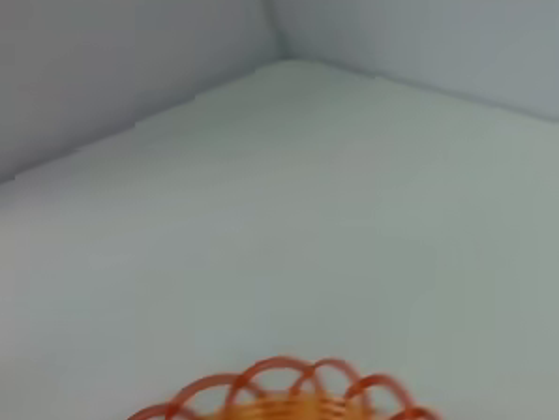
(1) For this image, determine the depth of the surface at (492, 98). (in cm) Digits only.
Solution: 76.8
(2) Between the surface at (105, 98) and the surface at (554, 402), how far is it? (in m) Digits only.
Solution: 0.586
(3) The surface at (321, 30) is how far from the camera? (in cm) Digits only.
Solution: 93.7
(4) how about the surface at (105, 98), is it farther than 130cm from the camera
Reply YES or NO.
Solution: NO.
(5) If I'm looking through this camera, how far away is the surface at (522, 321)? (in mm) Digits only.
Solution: 523
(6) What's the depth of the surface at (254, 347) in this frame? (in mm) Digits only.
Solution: 577
